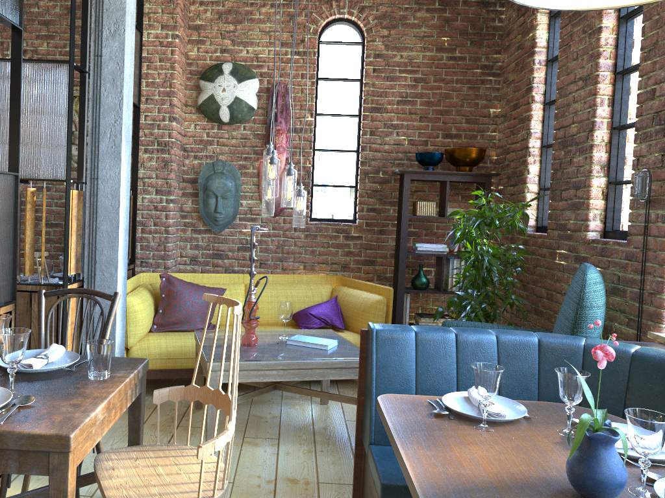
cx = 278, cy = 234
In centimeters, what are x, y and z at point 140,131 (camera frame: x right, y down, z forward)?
(-111, -83, 461)

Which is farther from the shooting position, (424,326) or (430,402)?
(424,326)

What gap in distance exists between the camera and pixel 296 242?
496 cm

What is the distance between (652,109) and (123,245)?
295 centimetres

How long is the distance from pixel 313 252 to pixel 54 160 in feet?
7.90

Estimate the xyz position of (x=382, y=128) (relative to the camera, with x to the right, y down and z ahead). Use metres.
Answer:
(0.90, -0.91, 4.91)

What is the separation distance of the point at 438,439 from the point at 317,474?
4.46 feet

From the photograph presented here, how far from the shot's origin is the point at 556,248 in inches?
144

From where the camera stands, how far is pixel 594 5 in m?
1.49

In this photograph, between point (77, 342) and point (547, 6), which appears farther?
point (77, 342)

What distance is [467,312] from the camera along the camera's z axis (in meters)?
3.68

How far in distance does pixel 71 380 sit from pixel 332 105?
374 centimetres

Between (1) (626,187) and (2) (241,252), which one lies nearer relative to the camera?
(1) (626,187)

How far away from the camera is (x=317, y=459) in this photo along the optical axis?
3.02 meters

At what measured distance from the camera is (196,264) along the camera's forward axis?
5.00m

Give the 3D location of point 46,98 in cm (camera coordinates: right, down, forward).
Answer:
(-130, -77, 322)

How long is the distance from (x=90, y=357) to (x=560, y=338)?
6.10 feet

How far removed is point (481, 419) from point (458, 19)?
13.0 feet

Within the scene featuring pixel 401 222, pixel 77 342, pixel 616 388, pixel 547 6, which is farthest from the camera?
pixel 401 222

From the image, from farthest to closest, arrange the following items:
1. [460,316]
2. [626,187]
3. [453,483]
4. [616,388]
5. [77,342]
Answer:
[460,316] > [77,342] > [626,187] > [616,388] > [453,483]

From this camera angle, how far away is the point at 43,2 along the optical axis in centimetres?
496

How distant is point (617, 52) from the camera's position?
324 centimetres

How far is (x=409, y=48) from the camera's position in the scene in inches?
191
